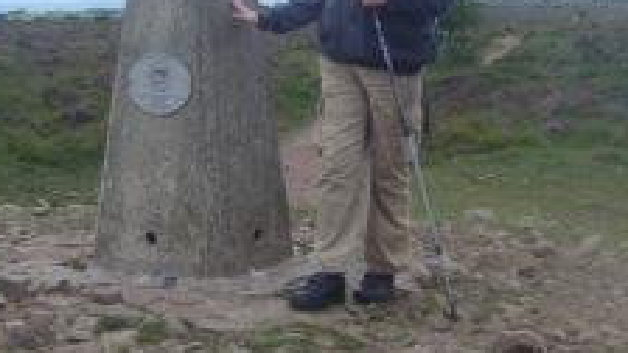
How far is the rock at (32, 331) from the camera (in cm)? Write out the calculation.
Endpoints: (2, 335), (54, 331)
True size: about 24.9 cm
Size in pixels = sqrt((54 - 2)^2 + (335 - 331)^2) = 52 px
Focal length: about 1390 px
Depth = focal length * true size / size in pixels = 1390 * 24.9 / 52 = 665.6 cm
